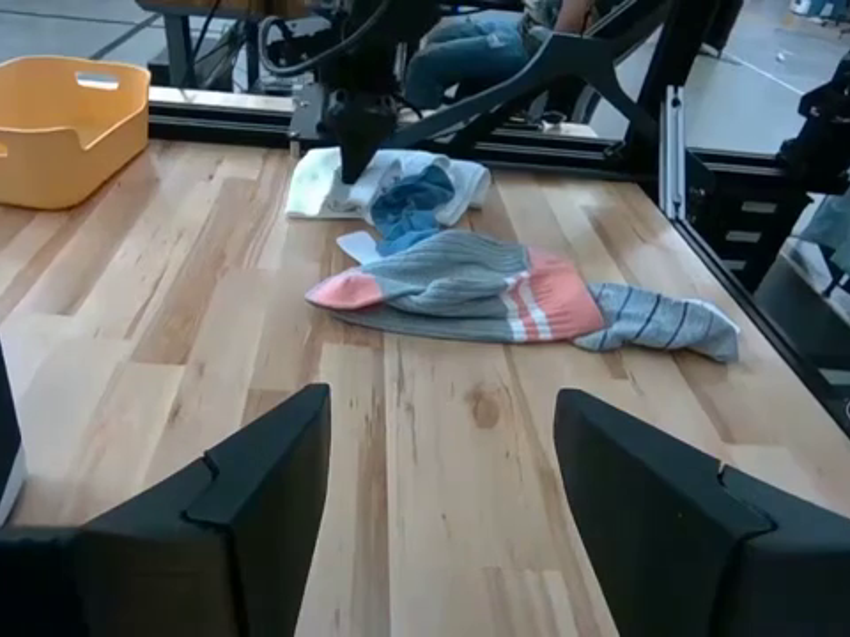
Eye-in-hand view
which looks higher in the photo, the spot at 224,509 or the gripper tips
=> the gripper tips
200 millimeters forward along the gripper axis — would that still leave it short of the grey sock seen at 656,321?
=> yes
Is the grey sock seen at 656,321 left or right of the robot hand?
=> right
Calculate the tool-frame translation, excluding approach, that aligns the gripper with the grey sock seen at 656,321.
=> right: 201 millimeters and down: 101 millimeters
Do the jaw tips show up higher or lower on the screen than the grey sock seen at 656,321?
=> lower
